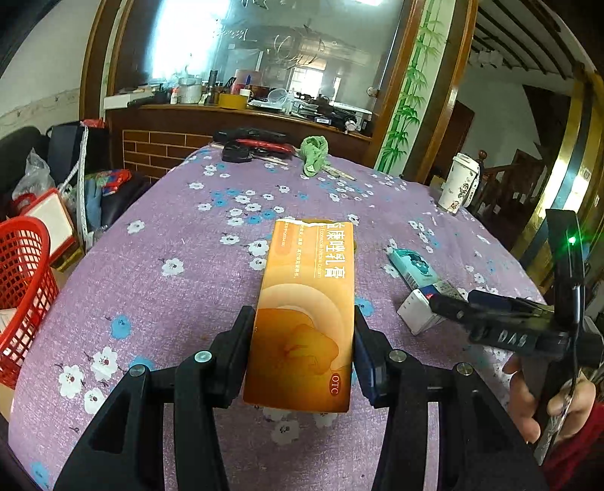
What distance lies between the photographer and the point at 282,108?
2.418ft

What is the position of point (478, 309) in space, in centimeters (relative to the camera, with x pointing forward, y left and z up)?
(12.6, -12.7, -4.1)

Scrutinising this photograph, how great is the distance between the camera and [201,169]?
0.385 metres

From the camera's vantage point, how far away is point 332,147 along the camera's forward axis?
30.97 inches

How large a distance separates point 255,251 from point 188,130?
2.467 ft

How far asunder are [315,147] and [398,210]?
0.856ft

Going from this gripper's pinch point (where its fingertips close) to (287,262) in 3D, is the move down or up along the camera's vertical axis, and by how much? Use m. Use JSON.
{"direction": "up", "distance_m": 0.029}

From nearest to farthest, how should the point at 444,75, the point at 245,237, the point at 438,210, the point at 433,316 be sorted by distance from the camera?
the point at 433,316 → the point at 245,237 → the point at 438,210 → the point at 444,75

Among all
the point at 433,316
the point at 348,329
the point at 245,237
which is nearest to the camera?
the point at 348,329

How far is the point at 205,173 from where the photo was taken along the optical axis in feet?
1.232

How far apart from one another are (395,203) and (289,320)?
0.483 metres

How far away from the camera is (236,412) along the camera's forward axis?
0.120 metres

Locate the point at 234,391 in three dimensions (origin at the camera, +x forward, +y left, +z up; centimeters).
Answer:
(7.2, 2.4, -5.2)

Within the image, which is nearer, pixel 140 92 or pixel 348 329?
pixel 348 329

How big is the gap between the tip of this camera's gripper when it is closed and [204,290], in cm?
10.4

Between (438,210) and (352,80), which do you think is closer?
(438,210)

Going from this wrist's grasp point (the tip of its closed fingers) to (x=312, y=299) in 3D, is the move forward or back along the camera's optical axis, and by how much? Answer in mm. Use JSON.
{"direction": "back", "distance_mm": 23}

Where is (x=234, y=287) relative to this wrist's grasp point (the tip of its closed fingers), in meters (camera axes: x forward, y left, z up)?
(0.073, 0.060, 0.002)

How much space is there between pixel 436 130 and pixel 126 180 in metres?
1.266

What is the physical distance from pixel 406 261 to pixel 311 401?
240mm

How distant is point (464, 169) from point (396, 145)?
48.8cm

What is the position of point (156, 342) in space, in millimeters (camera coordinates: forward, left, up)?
(139, 107, -68)

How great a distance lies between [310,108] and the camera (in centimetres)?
75.1

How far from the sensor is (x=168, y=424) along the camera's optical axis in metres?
0.097

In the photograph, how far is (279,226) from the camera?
5.29 inches

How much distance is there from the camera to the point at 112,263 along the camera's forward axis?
0.175 m

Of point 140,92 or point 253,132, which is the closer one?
point 253,132
